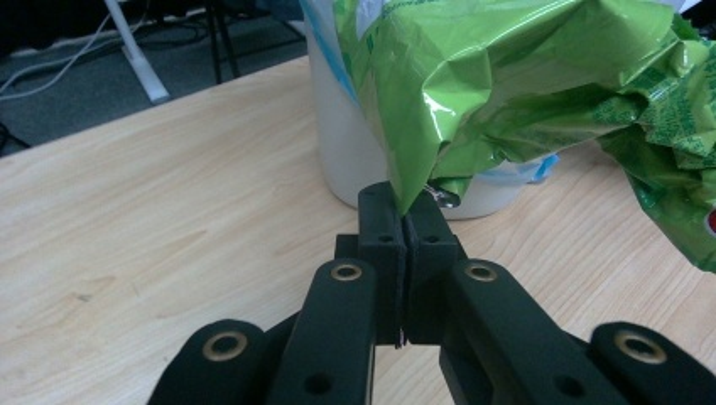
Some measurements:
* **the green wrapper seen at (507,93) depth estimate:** 93 mm.
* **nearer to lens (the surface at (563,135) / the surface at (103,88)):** The surface at (563,135).
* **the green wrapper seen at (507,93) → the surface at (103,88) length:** 1800 mm.
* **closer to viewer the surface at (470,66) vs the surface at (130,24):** The surface at (470,66).
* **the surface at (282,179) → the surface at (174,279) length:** 123 mm.
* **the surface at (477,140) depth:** 109 mm.
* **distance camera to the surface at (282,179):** 339 mm.
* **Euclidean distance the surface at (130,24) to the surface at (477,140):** 2165 mm.
